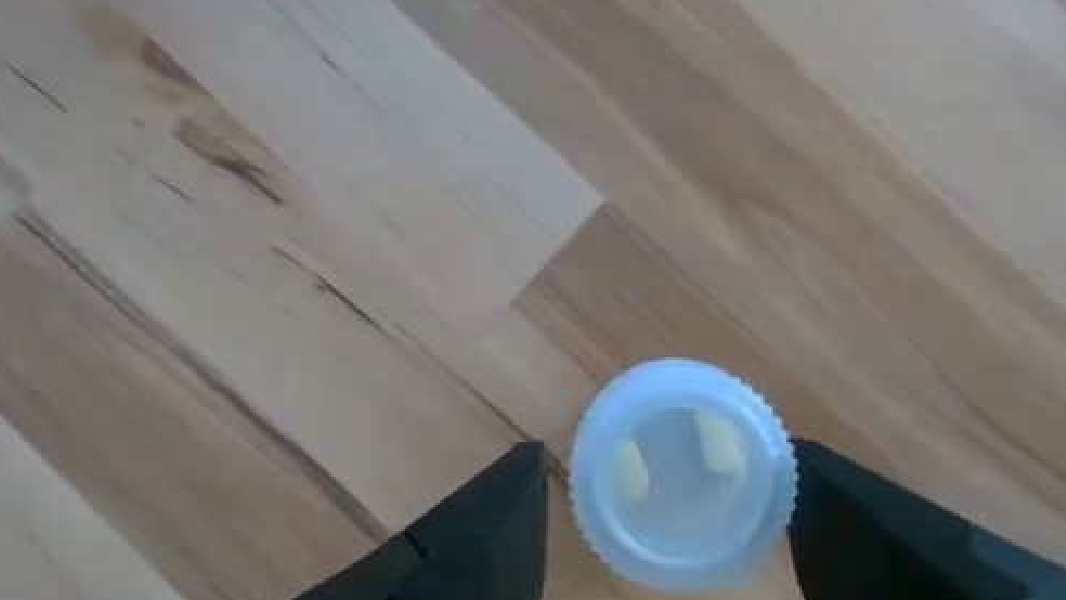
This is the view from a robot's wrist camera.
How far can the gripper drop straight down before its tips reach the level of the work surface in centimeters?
4.9 cm
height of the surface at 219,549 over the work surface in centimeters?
0.0 cm
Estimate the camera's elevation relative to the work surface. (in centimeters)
15.9 cm
